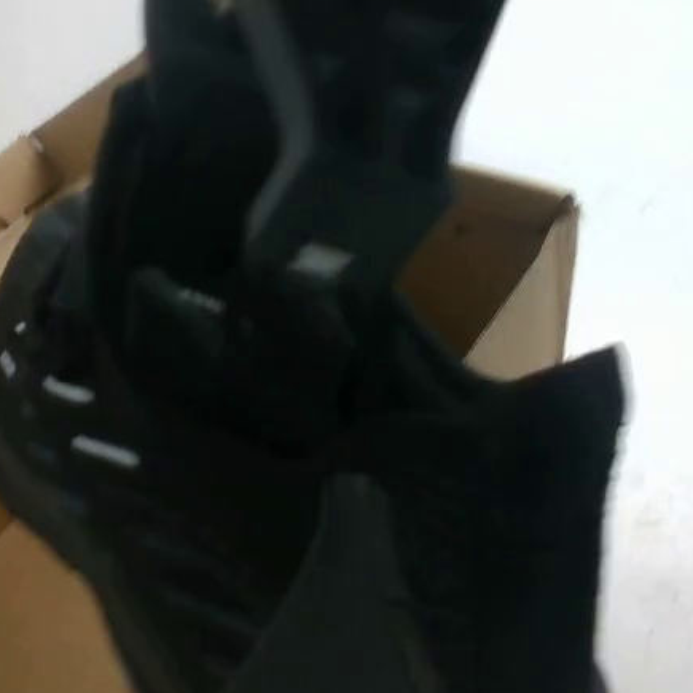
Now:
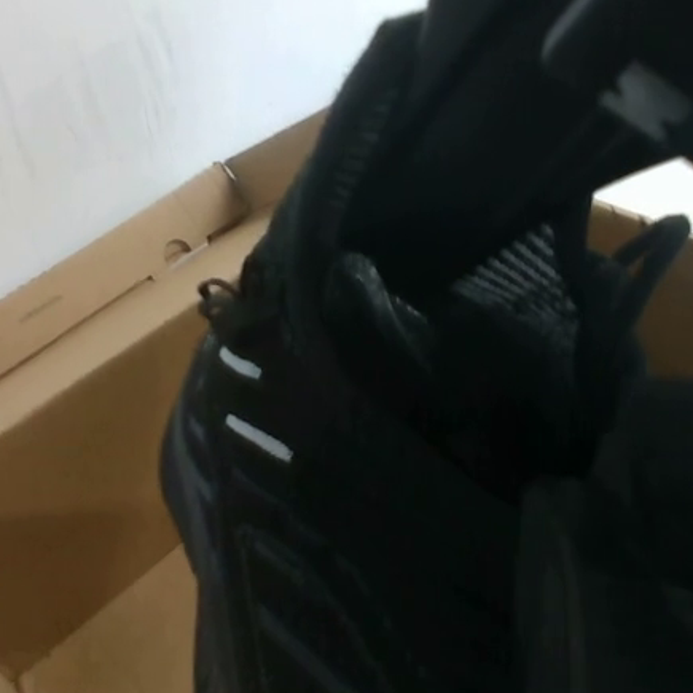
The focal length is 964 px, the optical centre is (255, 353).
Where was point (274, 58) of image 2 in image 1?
[68, 27]
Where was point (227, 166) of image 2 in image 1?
[33, 138]
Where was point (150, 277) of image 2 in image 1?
out of view
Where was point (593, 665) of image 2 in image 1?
on the gripper
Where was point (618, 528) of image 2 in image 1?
on the gripper
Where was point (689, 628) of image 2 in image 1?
on the gripper
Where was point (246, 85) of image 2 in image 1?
[43, 56]
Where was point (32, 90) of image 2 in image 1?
out of view
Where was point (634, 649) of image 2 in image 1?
on the gripper
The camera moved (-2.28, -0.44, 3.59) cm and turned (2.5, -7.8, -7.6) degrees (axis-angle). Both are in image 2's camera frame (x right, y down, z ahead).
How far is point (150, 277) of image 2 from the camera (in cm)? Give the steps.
Match in image 1: out of view, so can't triangulate
Estimated depth ≈ 64.5 cm
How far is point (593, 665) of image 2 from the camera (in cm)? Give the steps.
Match in image 1: it moves with the camera, so can't triangulate
Estimated depth ≈ 6.3 cm
